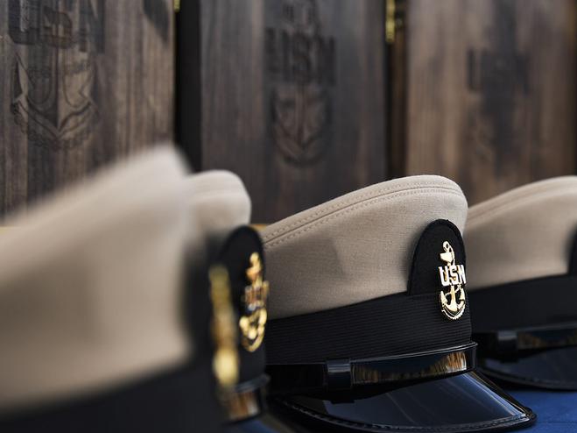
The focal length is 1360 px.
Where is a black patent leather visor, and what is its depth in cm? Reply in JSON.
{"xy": [414, 408], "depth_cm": 77.4}
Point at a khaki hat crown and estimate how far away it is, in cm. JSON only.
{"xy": [355, 244], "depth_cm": 78.0}
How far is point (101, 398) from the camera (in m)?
0.54
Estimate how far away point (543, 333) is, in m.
0.95
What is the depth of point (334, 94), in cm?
102.1
